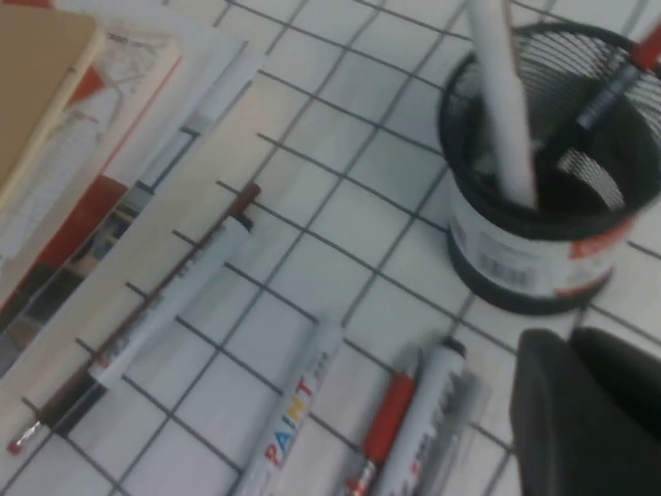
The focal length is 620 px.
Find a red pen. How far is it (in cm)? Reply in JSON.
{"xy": [379, 439], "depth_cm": 28.6}
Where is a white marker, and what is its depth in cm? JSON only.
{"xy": [446, 362], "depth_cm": 29.4}
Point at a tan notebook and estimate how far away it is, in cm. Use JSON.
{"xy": [49, 47], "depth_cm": 35.4}
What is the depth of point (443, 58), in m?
0.39
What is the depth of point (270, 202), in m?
0.36
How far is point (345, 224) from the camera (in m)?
0.35
